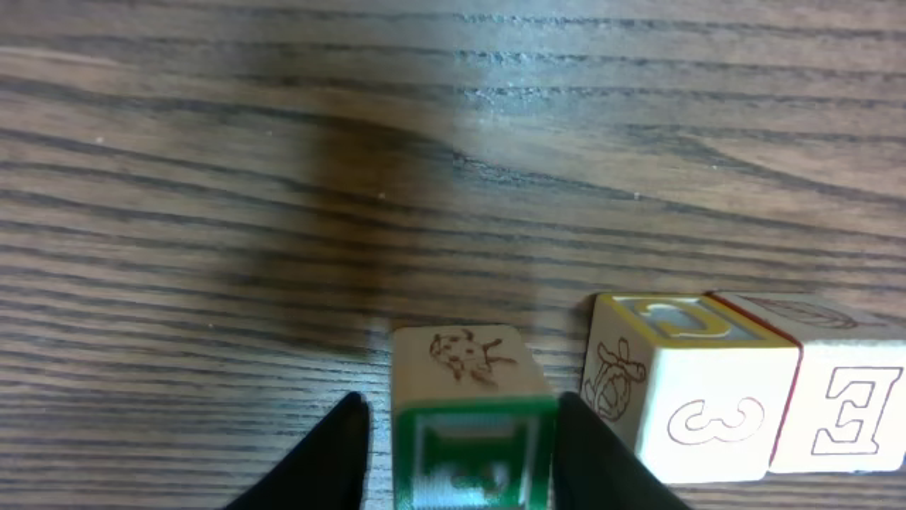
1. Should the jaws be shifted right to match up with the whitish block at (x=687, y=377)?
yes
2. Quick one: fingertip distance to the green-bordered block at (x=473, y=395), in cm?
~1.6 cm
